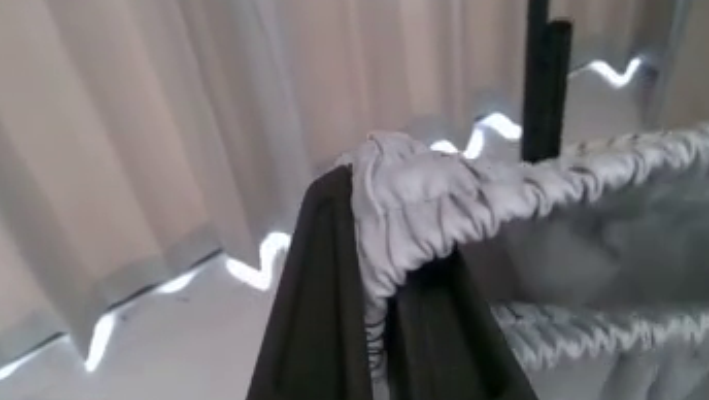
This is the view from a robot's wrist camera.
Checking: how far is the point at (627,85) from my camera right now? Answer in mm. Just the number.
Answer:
1918
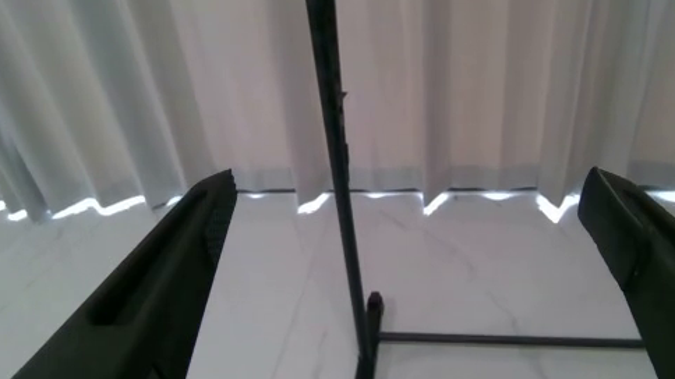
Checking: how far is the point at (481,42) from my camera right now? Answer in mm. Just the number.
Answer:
1271
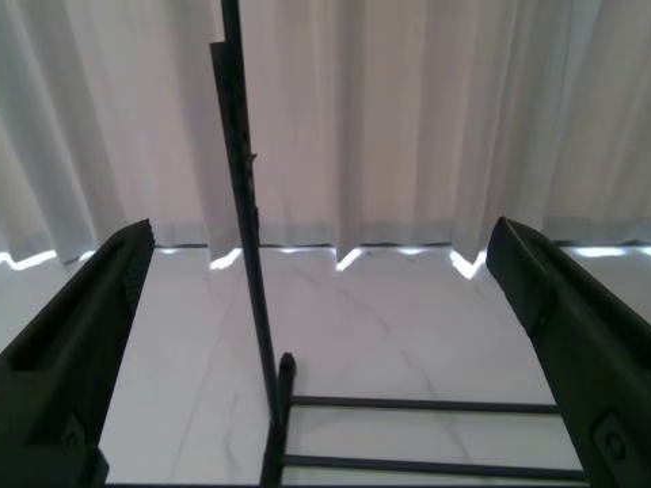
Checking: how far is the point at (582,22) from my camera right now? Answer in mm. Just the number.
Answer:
1103
